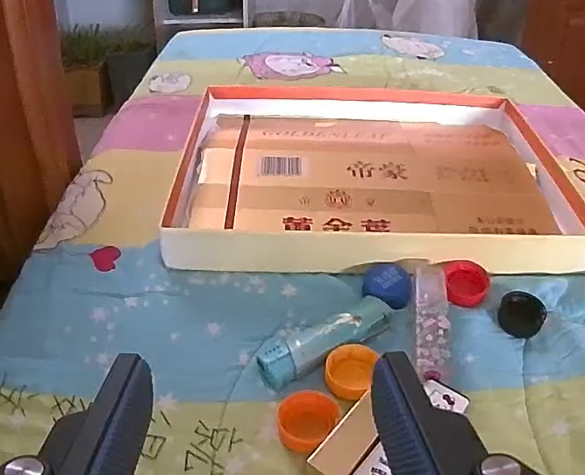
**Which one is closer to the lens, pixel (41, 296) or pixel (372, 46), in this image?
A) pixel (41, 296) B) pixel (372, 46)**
A)

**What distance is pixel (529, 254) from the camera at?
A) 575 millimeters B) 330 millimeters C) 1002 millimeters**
B)

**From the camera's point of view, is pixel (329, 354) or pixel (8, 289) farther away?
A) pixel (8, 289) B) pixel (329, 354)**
A)

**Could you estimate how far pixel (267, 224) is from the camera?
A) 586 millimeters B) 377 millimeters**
B)

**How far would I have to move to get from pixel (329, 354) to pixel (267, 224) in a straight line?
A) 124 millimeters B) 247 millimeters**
A)

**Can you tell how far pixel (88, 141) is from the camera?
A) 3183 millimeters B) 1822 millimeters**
B)

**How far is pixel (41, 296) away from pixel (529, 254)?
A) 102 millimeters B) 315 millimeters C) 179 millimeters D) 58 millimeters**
B)

